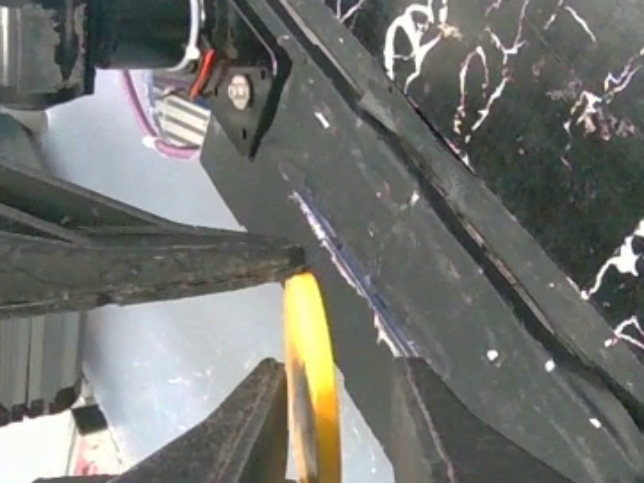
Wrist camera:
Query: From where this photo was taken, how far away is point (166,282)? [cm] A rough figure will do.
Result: about 13 cm
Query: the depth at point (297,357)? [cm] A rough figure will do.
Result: about 14 cm
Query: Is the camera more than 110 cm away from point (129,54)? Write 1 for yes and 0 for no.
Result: 0
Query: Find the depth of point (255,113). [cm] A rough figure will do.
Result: about 44 cm
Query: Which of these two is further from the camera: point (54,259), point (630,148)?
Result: point (630,148)
